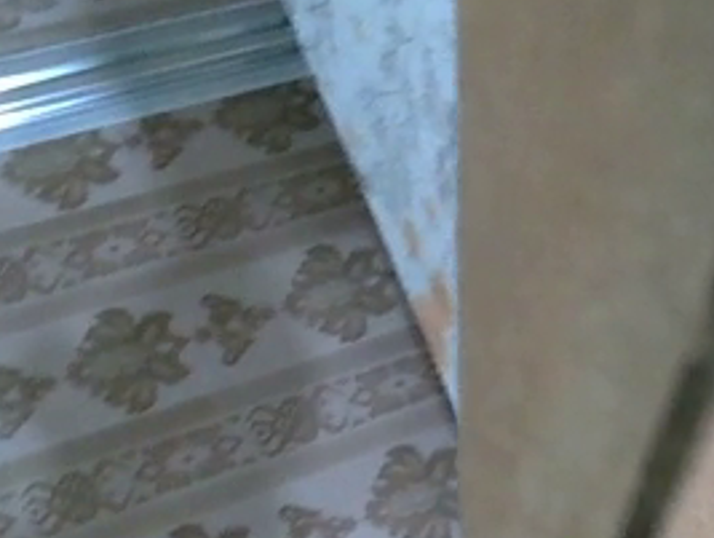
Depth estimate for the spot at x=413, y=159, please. about 51.7 cm
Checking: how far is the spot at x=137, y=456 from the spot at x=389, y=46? about 28.7 cm
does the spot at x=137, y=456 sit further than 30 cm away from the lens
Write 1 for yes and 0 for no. 1
